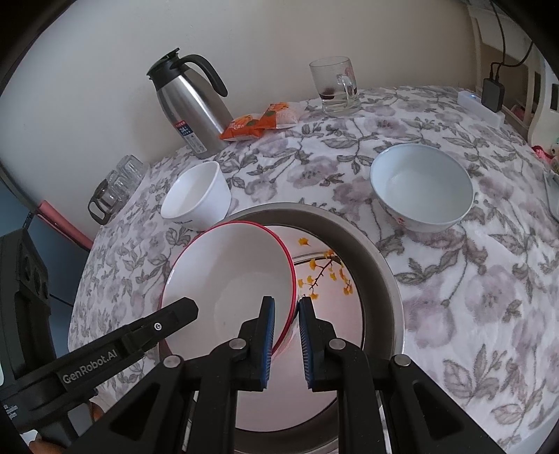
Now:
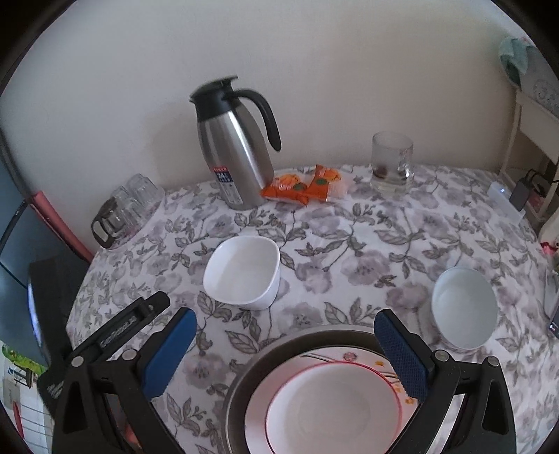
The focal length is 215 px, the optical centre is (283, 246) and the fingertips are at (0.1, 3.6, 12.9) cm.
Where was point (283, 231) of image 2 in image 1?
[237, 160]
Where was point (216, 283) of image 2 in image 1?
[176, 210]
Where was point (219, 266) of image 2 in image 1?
[179, 196]
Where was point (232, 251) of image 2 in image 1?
[191, 183]
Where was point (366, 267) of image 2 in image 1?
[312, 171]
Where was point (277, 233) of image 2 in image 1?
[232, 164]
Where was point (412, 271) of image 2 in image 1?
[363, 167]
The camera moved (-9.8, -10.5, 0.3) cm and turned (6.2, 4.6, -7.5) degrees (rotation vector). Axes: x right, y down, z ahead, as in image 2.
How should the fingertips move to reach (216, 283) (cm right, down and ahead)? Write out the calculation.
In image 1: (176, 210)
Lens distortion: too large to triangulate
Estimated depth ≈ 31.0 cm
Right of the camera ≈ -10.2 cm
Down from the camera ≈ 5.5 cm
Offset = (right, down, depth) - fingertips = (-10.2, 5.5, 31.0) - (0.1, 3.6, 12.9) = (-10.3, 1.9, 18.1) cm
Between the fingers? no
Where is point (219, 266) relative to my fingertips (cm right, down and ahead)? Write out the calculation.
In image 1: (179, 196)
Lens distortion: too large to triangulate
Estimated depth ≈ 32.4 cm
Right of the camera ≈ -9.9 cm
Down from the camera ≈ 3.1 cm
Offset = (right, down, depth) - fingertips = (-9.9, 3.1, 32.4) - (0.1, 3.6, 12.9) = (-10.0, -0.5, 19.5) cm
Between the fingers? no
